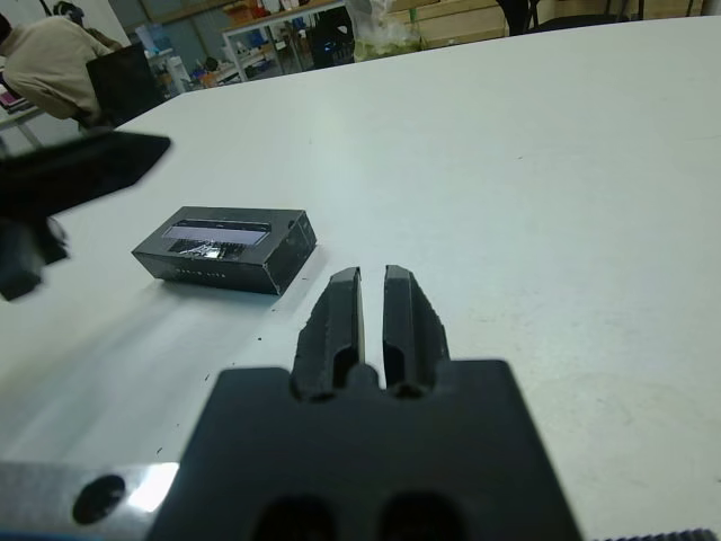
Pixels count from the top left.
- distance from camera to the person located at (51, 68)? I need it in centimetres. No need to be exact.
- approx. 159 cm
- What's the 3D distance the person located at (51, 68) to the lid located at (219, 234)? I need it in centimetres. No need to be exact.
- approx. 230 cm
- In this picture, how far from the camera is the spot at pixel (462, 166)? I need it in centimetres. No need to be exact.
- approx. 26 cm
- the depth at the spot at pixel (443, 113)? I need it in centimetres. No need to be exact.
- approx. 35 cm
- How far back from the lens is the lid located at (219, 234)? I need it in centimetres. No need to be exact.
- approx. 22 cm
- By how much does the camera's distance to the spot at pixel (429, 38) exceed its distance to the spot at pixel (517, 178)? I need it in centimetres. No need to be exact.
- approx. 177 cm
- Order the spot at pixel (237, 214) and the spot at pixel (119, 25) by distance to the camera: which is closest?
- the spot at pixel (237, 214)
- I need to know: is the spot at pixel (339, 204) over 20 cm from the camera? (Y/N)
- Y
